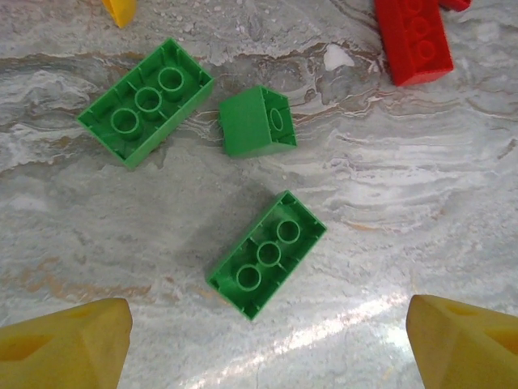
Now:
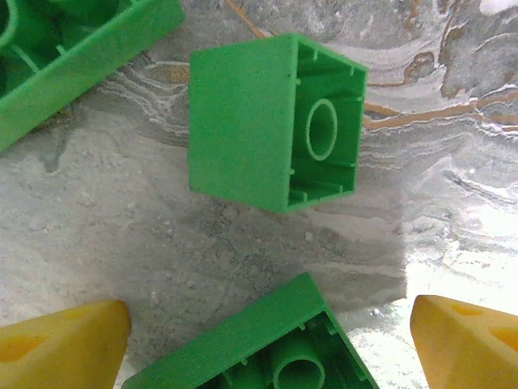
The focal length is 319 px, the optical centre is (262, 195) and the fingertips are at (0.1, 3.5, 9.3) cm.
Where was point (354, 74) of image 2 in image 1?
[283, 99]
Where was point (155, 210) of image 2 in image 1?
[210, 178]
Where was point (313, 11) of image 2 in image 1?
[260, 82]
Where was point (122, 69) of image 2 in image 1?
[186, 118]
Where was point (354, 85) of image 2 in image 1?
[284, 103]
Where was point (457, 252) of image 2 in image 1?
[356, 172]
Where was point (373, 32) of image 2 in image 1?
[286, 85]
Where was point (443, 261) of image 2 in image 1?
[351, 178]
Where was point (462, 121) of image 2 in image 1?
[336, 113]
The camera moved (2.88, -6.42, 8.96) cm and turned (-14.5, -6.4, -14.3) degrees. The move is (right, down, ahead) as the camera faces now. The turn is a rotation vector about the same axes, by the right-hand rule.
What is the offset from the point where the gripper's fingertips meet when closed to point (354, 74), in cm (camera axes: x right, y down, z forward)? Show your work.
In image 1: (283, 99)
Lens distortion: small
Corrected for the turn = (283, 99) rotated by (14.5, 6.4, 14.3) degrees = (361, 14)
Shift in y = 14 - 74 = -60 px
Pixels from centre = 14 - 195 = -181 px
Depth = (focal length · move down - pixels from centre · move ahead) / shift = (319 · (-6.42) - (-181) · 8.96) / (-60) = (-2047.98 - (-1621.76)) / (-60) = -426.22 / (-60) = 7.1 cm
Right of the camera = (x - centre x) · depth / focal length = (354 - 262) · 7.1 / 319 = 2.0 cm
Down from the camera = (y - centre y) · depth / focal length = (74 - 195) · 7.1 / 319 = -2.7 cm
Offset = (right, down, depth) - fingertips = (2.0, -2.7, 7.1) - (0.1, 3.5, 9.3) = (1.9, -6.2, -2.2) cm
Would the fingertips close on that exact spot? no
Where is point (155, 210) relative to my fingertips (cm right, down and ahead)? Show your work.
In image 1: (210, 178)
Lens distortion: small
Corrected for the turn = (210, 178) rotated by (14.5, 6.4, 14.3) degrees = (261, 87)
Shift in y = 87 - 210 = -123 px
Pixels from centre = 87 - 195 = -108 px
Depth = (focal length · move down - pixels from centre · move ahead) / shift = (319 · (-6.42) - (-108) · 8.96) / (-123) = (-2047.98 - (-967.68)) / (-123) = -1080.3 / (-123) = 8.8 cm
Right of the camera = (x - centre x) · depth / focal length = (155 - 262) · 8.8 / 319 = -3.0 cm
Down from the camera = (y - centre y) · depth / focal length = (210 - 195) · 8.8 / 319 = 0.4 cm
Offset = (right, down, depth) - fingertips = (-3.0, 0.4, 8.8) - (0.1, 3.5, 9.3) = (-3.1, -3.1, -0.5) cm
Would the fingertips close on that exact spot? no
